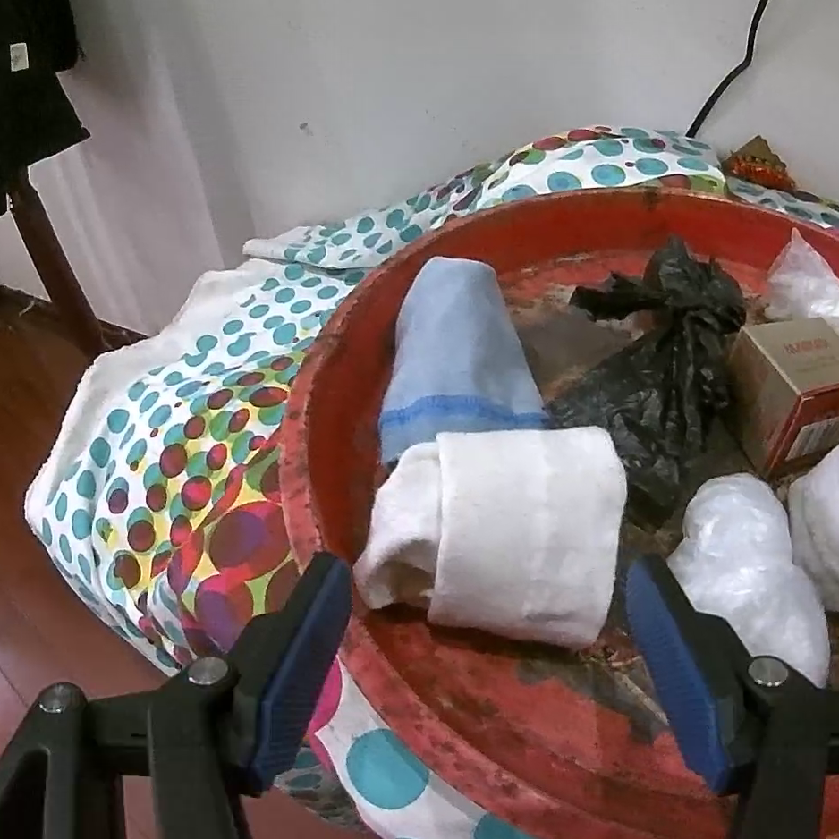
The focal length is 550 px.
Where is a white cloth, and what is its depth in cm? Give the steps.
Position in the image: (498, 532)
Endpoints: (374, 503), (617, 543)
Size in the image = sqrt((617 - 374)^2 + (543 - 503)^2) = 246 px
Physical size: about 6.3 cm
Depth = focal length * physical size / size in the image = 550 * 6.3 / 246 = 14.1 cm
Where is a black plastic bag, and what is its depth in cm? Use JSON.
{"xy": [663, 391], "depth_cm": 19.3}
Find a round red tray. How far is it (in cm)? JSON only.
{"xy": [558, 742], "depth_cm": 13.2}
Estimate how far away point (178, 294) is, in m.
0.95
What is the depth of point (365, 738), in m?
0.13
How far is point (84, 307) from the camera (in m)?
0.75
